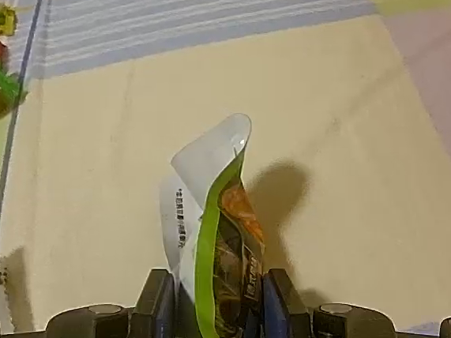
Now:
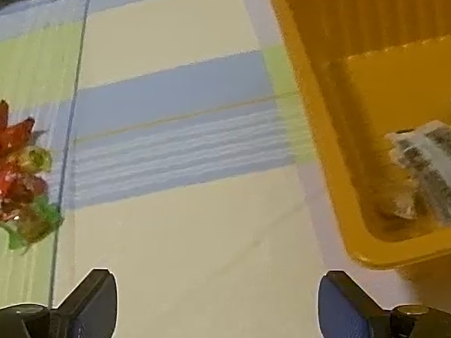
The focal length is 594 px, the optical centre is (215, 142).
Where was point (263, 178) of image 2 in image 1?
[334, 32]
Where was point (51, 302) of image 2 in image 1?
[0, 217]
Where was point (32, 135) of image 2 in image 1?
out of view
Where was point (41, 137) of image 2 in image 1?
out of view
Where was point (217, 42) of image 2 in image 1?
out of view
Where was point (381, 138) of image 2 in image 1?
out of view
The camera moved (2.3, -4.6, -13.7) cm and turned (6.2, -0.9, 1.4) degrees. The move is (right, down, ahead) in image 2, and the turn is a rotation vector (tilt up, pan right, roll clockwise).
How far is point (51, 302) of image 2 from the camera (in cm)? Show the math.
Match in image 1: (0, 217)
Lens distortion: too large to triangulate
Depth by eye ≈ 35.7 cm
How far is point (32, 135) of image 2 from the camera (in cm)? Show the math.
Match in image 1: out of view, so can't triangulate
Depth by eye ≈ 49.4 cm
